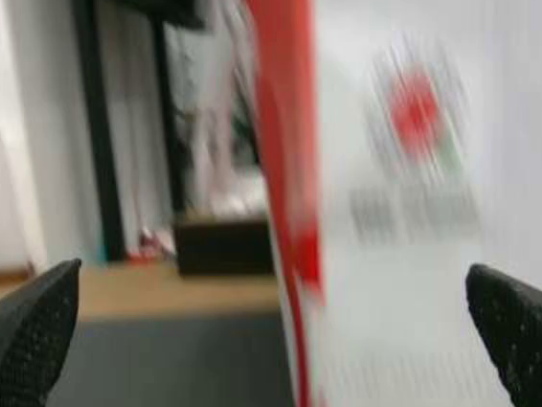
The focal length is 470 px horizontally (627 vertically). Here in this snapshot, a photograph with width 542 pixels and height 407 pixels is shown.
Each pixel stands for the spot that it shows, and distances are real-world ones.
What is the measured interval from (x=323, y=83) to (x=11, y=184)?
826mm

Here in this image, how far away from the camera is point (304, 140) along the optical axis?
0.22 meters

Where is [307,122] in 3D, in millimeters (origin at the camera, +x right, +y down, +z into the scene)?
(16, -28, 219)

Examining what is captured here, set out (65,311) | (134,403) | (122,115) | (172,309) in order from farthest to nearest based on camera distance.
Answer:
(122,115), (172,309), (134,403), (65,311)

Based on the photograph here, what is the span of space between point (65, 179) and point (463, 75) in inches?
38.21

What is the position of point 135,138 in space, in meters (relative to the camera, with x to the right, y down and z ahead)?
(-0.374, -0.132, 1.262)

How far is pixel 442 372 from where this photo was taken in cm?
23.4

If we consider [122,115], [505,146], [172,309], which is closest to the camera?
[505,146]

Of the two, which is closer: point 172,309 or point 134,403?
point 134,403

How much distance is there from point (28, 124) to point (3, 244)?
0.618 feet

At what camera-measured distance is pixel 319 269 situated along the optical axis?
0.23 metres

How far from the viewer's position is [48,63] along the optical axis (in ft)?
3.24

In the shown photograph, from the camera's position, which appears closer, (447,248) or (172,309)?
(447,248)

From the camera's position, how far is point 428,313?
230 mm

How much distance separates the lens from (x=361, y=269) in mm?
228

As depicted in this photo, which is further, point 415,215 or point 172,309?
point 172,309

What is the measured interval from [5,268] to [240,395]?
0.69 meters

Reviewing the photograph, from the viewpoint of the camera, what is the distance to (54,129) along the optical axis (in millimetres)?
990

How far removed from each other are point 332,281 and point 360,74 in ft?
0.24

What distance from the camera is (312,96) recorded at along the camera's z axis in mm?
218

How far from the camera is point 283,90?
9.60 inches

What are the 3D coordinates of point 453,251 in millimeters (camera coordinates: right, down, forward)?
(86, 18, 226)

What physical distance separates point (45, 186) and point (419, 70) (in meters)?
0.91
